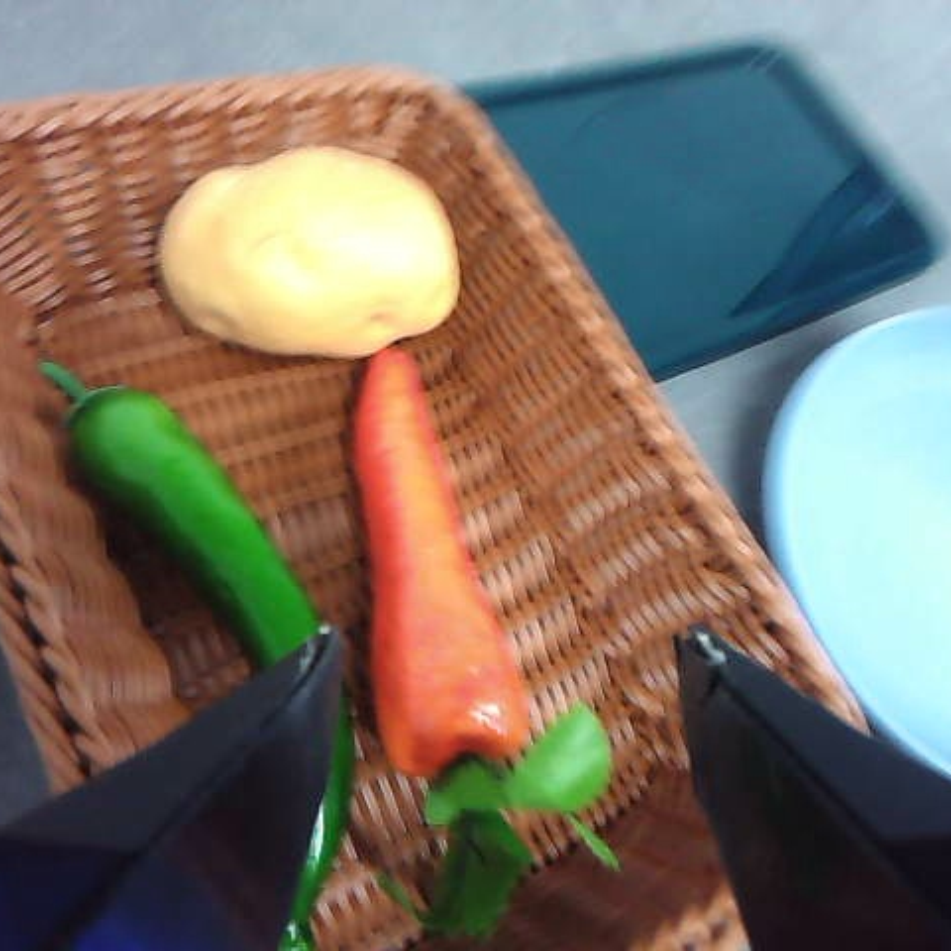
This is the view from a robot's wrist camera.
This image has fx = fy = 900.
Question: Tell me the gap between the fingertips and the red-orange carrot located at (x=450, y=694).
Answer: About 116 millimetres.

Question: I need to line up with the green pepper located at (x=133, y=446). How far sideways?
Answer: Left: 105 millimetres.

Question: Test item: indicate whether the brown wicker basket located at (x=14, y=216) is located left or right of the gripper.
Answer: Left.

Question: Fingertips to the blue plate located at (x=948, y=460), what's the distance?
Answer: About 342 millimetres.

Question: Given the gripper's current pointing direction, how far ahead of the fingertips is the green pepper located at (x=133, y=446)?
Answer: About 124 millimetres.

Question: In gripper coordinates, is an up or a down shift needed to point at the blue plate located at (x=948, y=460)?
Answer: Down.

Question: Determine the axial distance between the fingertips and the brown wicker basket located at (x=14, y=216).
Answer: About 172 millimetres.

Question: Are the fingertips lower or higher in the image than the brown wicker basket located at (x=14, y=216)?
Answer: Lower.

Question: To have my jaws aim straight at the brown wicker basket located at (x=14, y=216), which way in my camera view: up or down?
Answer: Up.

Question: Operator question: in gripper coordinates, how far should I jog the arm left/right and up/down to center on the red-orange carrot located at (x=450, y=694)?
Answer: Left: 16 millimetres and down: 69 millimetres.

